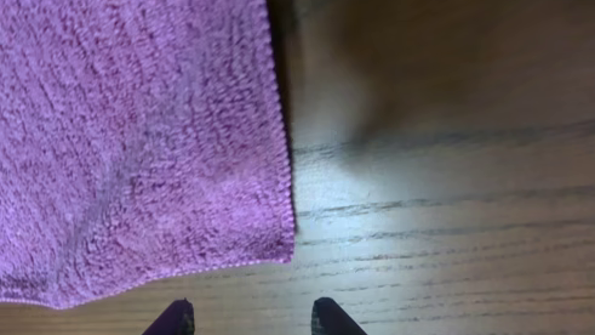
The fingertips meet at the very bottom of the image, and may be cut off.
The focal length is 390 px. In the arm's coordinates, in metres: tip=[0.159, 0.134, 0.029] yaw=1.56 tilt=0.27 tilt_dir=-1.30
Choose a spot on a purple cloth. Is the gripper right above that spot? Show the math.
Purple cloth: pixel (78, 163)
Spot straight below the gripper: (281, 230)
Gap right in the image ≈ -0.076 m
Gap up in the image ≈ 0.014 m
Image right, in the arm's axes = (cos(yaw), sin(yaw)) = (cos(1.56), sin(1.56)) = (0.011, 1.000)
Image up, in the arm's axes = (-sin(yaw), cos(yaw)) = (-1.000, 0.011)
Move = gap right × image right + gap up × image up = -0.076 × (0.011, 1.000) + 0.014 × (-1.000, 0.011) = (-0.015, -0.076) m
Target = tip + move = (0.159, 0.134) + (-0.015, -0.076) = (0.144, 0.058) m
Distance to move = √((-0.015)² + (-0.076)²) = 0.077 m
Lined up (within 0.02 m)? 0.077 ≥ 0.02, so no
